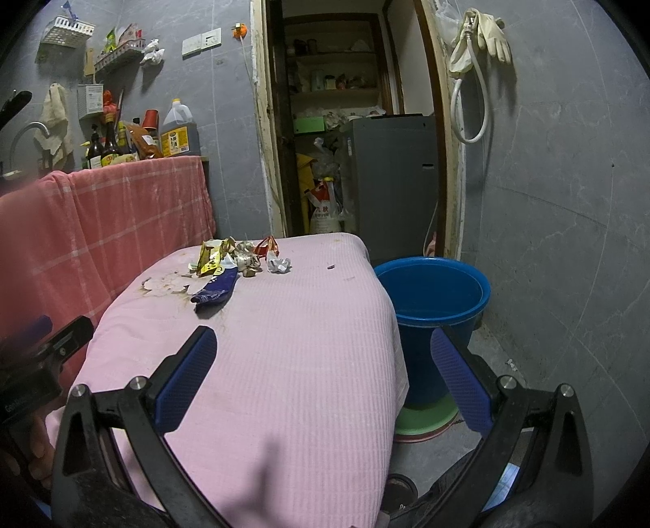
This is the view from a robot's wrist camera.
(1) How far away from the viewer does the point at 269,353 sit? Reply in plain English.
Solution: Approximately 22.5 centimetres.
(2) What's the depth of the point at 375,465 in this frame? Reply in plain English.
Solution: The depth is 13.7 centimetres.
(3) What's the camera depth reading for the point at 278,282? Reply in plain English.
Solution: Somewhere near 35.3 centimetres.
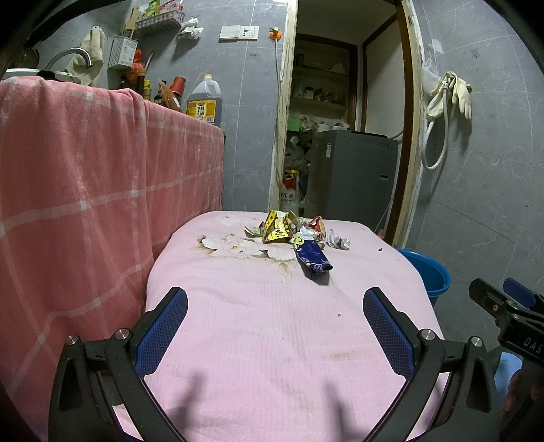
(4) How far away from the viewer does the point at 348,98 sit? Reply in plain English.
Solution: Approximately 179.9 centimetres.
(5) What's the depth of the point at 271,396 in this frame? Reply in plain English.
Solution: The depth is 13.0 centimetres.
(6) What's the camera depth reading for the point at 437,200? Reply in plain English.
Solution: Somewhere near 83.1 centimetres.
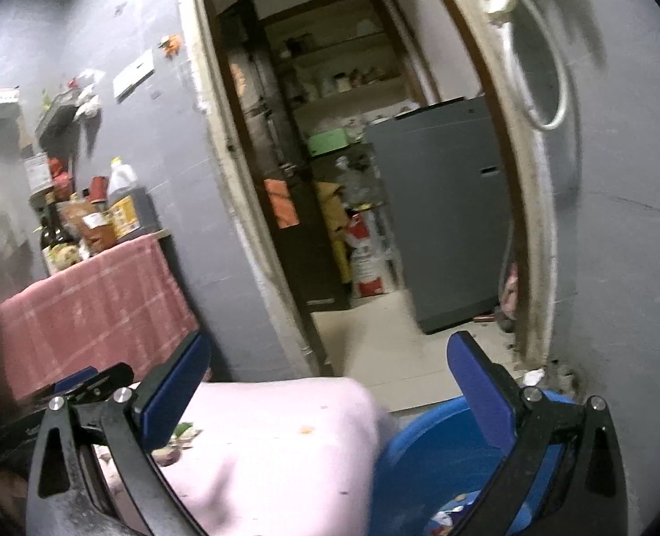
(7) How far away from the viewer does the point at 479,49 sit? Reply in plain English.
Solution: Approximately 45.2 centimetres.
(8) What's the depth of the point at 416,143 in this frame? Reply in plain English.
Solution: The depth is 84.1 centimetres.
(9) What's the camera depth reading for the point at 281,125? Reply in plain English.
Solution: Somewhere near 129.8 centimetres.
